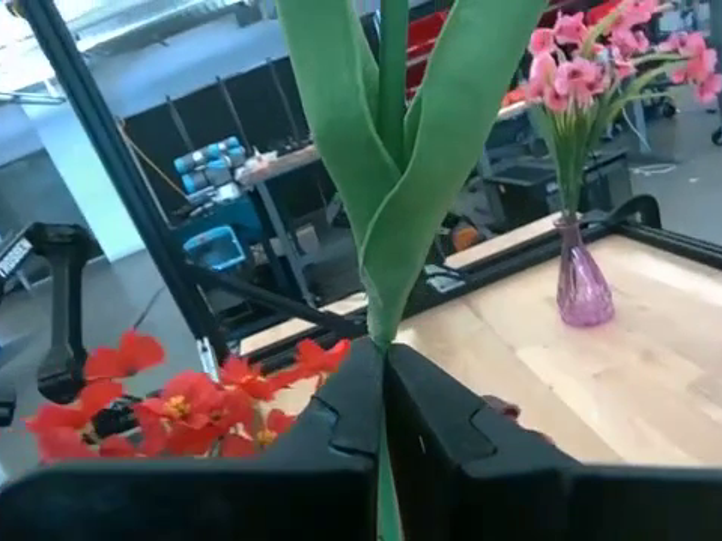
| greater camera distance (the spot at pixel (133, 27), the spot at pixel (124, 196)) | the spot at pixel (133, 27) |
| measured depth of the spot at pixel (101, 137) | 67.9 cm |
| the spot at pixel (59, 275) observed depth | 82.5 cm |
